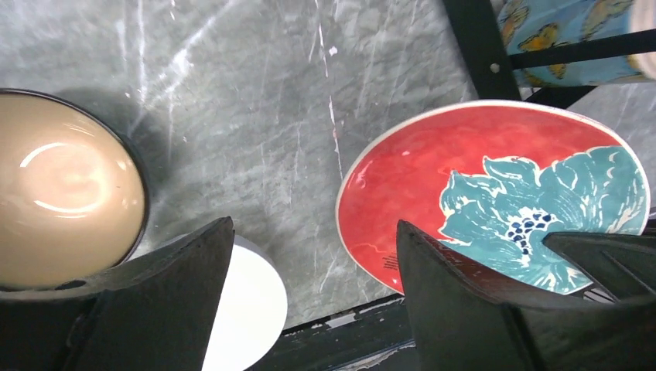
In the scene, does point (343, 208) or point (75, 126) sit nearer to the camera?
point (75, 126)

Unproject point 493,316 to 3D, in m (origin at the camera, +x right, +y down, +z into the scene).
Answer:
(0.032, 0.025, 0.063)

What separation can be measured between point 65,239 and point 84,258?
0.097ft

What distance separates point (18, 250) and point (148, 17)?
0.591 feet

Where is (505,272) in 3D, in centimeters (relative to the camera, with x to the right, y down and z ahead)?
(15.6, 7.4, 29.0)

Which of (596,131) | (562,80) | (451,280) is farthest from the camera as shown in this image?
(562,80)

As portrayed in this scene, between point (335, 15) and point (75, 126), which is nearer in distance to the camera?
point (75, 126)

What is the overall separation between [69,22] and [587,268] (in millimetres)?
414

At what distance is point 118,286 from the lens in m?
0.074

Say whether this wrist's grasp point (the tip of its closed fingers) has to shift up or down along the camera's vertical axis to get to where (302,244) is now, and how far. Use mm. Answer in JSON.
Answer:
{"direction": "down", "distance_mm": 37}

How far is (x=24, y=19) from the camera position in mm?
220

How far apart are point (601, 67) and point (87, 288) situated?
301 millimetres

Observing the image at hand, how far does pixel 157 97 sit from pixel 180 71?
0.087ft

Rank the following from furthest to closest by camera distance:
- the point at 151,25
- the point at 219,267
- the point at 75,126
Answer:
the point at 151,25 → the point at 75,126 → the point at 219,267

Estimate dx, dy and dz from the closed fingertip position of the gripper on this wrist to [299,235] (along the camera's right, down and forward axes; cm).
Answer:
(-2.0, 2.8, 16.7)

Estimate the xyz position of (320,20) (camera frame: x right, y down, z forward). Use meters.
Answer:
(-0.005, -0.138, 0.274)

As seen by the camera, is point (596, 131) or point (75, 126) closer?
point (596, 131)

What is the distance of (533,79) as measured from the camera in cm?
28.7

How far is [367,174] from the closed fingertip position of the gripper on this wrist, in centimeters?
10.7

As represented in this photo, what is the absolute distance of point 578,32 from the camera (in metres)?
0.224

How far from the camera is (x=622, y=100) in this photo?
39.2 cm

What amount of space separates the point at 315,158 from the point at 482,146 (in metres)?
0.139

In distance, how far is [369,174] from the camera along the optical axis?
0.246 metres

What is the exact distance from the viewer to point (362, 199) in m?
0.264

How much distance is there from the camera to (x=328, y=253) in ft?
1.084

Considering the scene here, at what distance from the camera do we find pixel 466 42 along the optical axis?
0.286 m

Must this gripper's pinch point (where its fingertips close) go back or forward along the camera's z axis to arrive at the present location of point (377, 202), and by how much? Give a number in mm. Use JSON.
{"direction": "forward", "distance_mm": 118}
